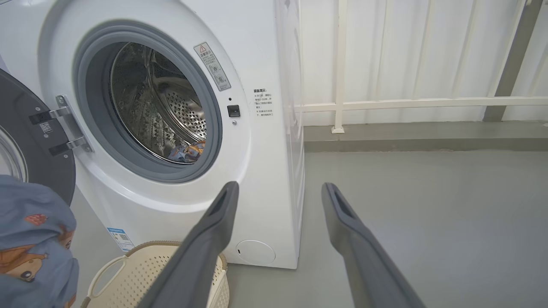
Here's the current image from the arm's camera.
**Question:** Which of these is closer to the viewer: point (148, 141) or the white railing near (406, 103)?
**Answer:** Point (148, 141)

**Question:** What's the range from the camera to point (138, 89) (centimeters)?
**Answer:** 59.0 centimeters

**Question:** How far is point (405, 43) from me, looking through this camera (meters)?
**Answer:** 0.934 meters

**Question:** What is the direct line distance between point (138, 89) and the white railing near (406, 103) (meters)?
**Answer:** 1.141 meters

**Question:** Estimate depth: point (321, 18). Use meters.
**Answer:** 0.934 meters

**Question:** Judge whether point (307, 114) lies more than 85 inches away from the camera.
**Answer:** No

